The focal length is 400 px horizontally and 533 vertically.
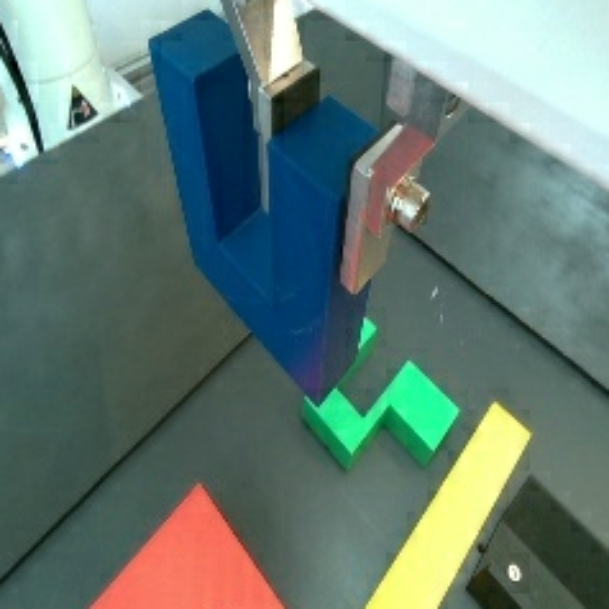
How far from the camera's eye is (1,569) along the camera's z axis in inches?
12.35

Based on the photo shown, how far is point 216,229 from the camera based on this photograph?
210 mm

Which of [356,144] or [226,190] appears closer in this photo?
[356,144]

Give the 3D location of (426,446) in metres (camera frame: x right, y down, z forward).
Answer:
(0.110, 0.097, 0.365)

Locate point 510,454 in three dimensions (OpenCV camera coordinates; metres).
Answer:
(0.181, 0.099, 0.352)

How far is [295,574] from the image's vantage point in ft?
1.089

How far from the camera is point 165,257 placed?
38.8cm

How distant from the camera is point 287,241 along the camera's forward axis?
0.161 m

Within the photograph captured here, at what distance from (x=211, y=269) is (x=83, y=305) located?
0.179 m

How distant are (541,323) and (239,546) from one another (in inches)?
14.78

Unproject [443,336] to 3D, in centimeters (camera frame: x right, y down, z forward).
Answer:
(15.9, 2.7, 46.0)

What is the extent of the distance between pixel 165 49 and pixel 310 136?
76 mm

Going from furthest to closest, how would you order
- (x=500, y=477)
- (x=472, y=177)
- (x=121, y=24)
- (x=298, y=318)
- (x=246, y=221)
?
(x=121, y=24), (x=472, y=177), (x=500, y=477), (x=246, y=221), (x=298, y=318)

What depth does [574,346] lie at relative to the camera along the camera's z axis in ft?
1.443

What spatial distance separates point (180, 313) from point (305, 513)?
18.7 centimetres

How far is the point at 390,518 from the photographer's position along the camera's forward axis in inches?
14.08

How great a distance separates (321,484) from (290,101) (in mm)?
290

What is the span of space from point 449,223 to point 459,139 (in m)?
0.078

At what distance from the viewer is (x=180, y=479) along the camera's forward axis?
36.6cm

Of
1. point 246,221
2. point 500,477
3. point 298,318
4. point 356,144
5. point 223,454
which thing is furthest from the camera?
point 223,454

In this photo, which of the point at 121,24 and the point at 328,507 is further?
the point at 121,24

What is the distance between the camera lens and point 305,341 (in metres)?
0.187

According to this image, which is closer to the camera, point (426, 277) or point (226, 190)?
point (226, 190)
